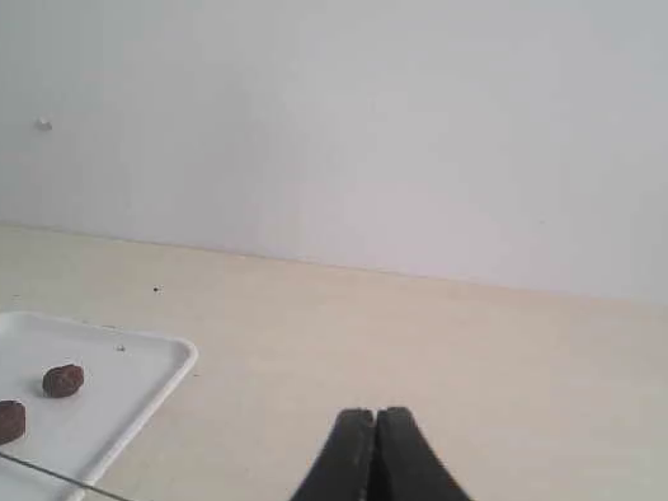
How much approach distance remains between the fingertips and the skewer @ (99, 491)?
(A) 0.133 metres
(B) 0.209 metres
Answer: B
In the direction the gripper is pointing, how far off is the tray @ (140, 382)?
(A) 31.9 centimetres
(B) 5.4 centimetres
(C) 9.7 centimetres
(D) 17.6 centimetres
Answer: A
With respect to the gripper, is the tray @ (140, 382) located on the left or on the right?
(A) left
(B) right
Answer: A
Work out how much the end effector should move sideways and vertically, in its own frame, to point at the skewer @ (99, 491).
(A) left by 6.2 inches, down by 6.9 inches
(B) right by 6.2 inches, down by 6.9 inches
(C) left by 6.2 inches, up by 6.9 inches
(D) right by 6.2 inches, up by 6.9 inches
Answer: A
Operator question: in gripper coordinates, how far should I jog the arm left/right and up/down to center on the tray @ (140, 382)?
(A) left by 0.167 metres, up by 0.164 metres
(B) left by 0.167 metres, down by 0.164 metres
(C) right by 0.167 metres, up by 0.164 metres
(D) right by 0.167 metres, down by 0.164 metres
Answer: B
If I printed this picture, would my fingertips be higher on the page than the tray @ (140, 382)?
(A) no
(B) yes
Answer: A
